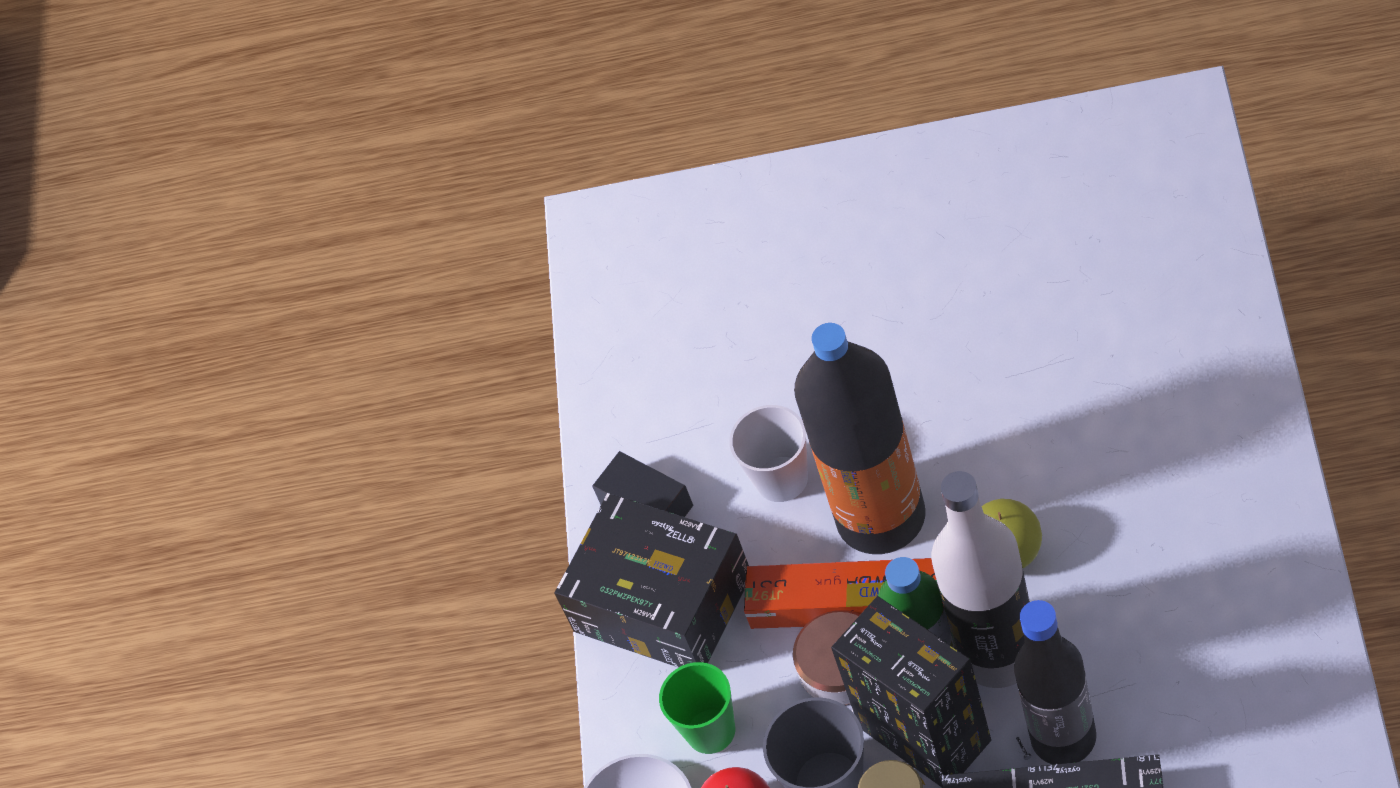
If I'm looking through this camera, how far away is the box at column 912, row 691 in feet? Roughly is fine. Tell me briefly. 8ft.
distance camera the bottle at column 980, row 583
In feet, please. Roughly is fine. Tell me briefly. 8ft or so.
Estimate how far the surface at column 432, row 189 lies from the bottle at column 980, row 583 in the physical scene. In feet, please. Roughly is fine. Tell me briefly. 6ft
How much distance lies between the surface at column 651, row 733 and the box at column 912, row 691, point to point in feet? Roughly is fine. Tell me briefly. Around 1ft, point to point.
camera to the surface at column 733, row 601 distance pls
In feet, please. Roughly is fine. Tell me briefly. Around 9ft.
